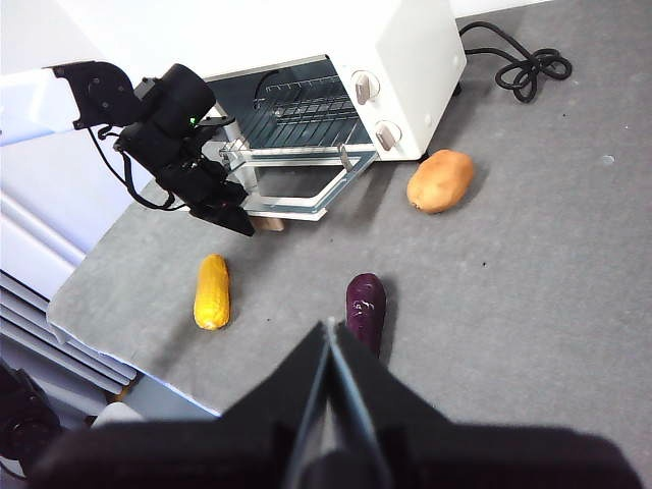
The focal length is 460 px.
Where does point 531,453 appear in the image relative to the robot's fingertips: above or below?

below

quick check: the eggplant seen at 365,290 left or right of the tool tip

right

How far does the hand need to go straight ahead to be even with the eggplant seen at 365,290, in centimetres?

roughly 33.2 centimetres

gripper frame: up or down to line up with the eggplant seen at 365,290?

down

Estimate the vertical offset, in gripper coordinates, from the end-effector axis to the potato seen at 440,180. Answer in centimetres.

down by 5.4 centimetres

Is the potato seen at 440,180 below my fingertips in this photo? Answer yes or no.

no

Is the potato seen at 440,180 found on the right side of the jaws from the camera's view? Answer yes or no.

yes

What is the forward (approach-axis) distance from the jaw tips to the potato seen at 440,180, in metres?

roughly 0.411 metres

